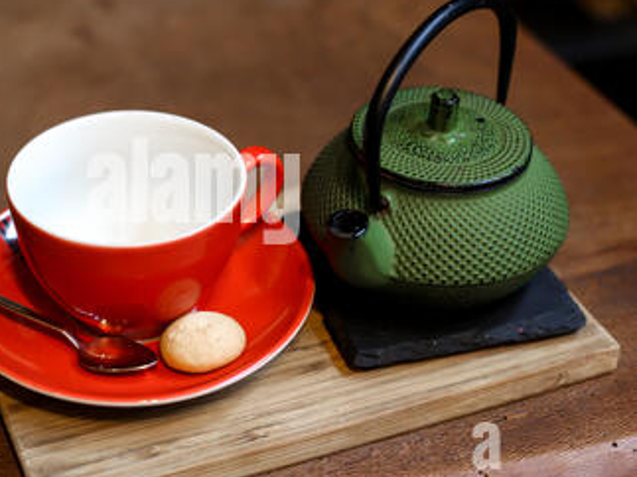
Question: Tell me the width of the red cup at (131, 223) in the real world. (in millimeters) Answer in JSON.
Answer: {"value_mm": 100}

